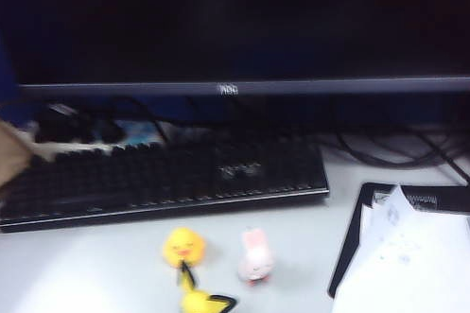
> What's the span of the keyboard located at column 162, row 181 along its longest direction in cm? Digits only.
41.7
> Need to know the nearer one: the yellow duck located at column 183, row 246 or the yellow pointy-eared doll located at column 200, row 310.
yellow pointy-eared doll
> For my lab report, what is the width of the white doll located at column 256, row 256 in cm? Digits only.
2.9
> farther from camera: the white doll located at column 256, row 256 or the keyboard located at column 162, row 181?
keyboard
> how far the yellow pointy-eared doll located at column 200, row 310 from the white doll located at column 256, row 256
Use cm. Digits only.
7.2
